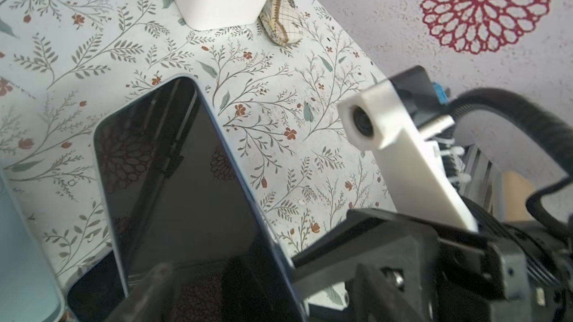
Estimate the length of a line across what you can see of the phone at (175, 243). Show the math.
Real span ≈ 8.5 cm
Endpoints: (118, 268), (257, 210)
Apparent span = √((257 - 118)² + (268 - 210)²) = 151 px
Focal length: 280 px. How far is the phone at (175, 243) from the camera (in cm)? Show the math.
Distance from the camera = focal length × real span / apparent span = 280 × 8.5 / 151 = 15.8 cm
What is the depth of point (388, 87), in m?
0.154
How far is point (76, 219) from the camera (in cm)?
25.1
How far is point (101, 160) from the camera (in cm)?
17.8
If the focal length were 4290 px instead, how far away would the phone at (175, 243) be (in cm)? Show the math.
Distance from the camera = focal length × real span / apparent span = 4290 × 8.5 / 151 = 241.5 cm
